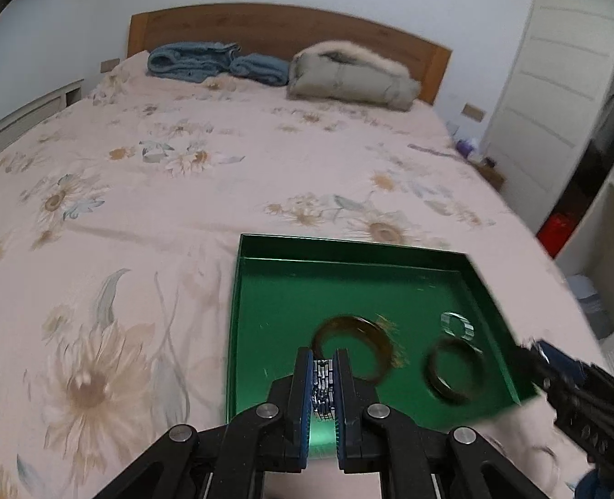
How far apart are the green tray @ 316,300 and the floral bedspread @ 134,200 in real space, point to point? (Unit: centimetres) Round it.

31 cm.

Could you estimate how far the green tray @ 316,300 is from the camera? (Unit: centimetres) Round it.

28 cm.

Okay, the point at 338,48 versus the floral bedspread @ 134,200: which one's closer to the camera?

The floral bedspread @ 134,200.

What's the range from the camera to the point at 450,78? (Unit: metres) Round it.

1.29 m.

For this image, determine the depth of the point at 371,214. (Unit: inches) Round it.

17 in.

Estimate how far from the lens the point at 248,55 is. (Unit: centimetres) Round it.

105 cm.

